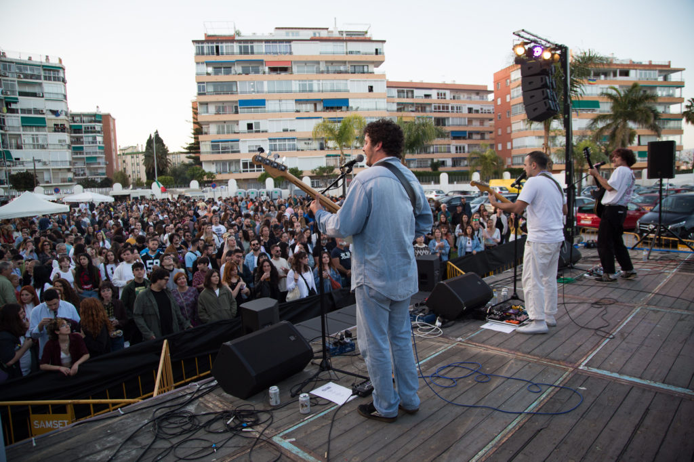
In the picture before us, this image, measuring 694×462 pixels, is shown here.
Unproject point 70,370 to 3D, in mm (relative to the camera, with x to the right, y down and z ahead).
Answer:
(-2800, 1419, 4109)

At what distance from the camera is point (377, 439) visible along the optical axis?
262cm

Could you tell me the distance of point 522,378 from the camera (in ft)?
11.0

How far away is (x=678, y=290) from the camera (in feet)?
18.5

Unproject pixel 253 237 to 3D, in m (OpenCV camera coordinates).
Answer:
(-2.16, 0.15, 9.38)

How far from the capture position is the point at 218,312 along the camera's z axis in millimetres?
5621

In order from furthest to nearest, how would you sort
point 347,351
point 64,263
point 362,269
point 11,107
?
point 11,107 > point 64,263 > point 347,351 > point 362,269

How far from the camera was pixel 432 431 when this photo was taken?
8.78ft

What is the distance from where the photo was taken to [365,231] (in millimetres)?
2695

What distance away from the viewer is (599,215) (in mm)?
6406

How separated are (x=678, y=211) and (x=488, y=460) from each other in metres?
13.2

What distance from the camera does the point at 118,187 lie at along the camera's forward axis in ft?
136

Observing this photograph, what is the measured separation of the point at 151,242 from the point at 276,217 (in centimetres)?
808

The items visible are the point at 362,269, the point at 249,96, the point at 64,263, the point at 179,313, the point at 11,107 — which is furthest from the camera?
the point at 11,107

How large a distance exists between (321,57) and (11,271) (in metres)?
47.5

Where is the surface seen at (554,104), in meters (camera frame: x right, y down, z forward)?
(3.60, -2.19, 7.02)

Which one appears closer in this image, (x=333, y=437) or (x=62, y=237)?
(x=333, y=437)

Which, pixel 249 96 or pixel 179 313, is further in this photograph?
pixel 249 96

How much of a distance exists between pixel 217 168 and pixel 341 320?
46.8 m

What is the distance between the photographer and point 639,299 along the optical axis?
533 centimetres

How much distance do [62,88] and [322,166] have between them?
50512 mm

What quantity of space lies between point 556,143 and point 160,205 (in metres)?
44.5

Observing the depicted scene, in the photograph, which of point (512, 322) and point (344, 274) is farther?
point (344, 274)
